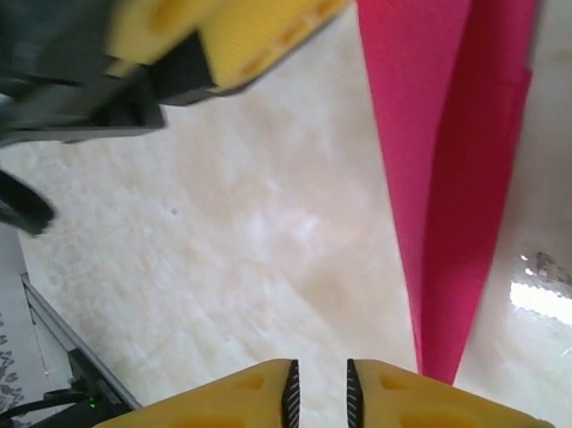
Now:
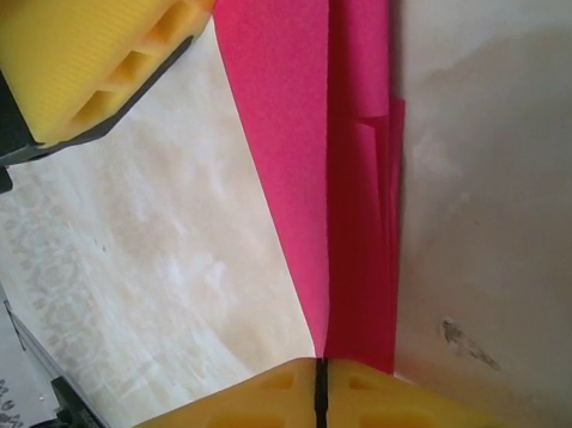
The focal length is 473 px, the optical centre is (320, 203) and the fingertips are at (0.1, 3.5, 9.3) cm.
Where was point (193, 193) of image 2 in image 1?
[296, 153]
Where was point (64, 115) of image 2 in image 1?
[240, 65]
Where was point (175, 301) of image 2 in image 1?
[250, 257]
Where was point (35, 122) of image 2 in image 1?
[216, 70]
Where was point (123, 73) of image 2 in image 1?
[283, 38]
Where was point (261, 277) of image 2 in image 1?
[357, 227]
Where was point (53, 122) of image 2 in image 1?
[232, 69]
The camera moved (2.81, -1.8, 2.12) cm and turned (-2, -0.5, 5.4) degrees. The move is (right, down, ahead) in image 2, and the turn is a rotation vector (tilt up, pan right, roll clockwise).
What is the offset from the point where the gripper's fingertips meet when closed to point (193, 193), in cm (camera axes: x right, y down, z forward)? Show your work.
Same point in image 1: (296, 153)
Lens distortion: small
With the camera's turn undone = (296, 153) rotated by (2, 0.5, -5.4) degrees = (295, 139)
Parallax in x = 295 - 193 = 102 px
Pixels from centre = 295 - 320 = -25 px
Depth = (focal length * move right - pixels from centre * move ahead) / parallax = (473 * 2.81 - (-25) * 2.12) / 102 = (1329.13 - (-53)) / 102 = 1382.13 / 102 = 13.6 cm
Right of the camera = (x - centre x) * depth / focal length = (193 - 320) * 13.6 / 473 = -3.7 cm
Down from the camera = (y - centre y) * depth / focal length = (193 - 203) * 13.6 / 473 = -0.3 cm
From the fingertips = (right, down, depth) - fingertips = (-3.7, -0.3, 13.6) - (0.1, 3.5, 9.3) = (-3.8, -3.8, 4.3) cm
If I closed now, would that point be between the fingertips? no
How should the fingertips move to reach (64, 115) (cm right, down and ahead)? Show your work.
Same point in image 1: (240, 65)
Lens distortion: small
With the camera's turn undone = (240, 65) rotated by (2, 0.5, -5.4) degrees = (230, 55)
Parallax in x = 230 - 64 = 166 px
Pixels from centre = 230 - 320 = -90 px
Depth = (focal length * move right - pixels from centre * move ahead) / parallax = (473 * 2.81 - (-90) * 2.12) / 166 = (1329.13 - (-190.8)) / 166 = 1519.93 / 166 = 9.2 cm
Right of the camera = (x - centre x) * depth / focal length = (64 - 320) * 9.2 / 473 = -5.0 cm
Down from the camera = (y - centre y) * depth / focal length = (115 - 203) * 9.2 / 473 = -1.7 cm
From the fingertips = (right, down, depth) - fingertips = (-5.0, -1.7, 9.2) - (0.1, 3.5, 9.3) = (-5.1, -5.2, -0.1) cm
If I closed now, would that point be between the fingertips? no
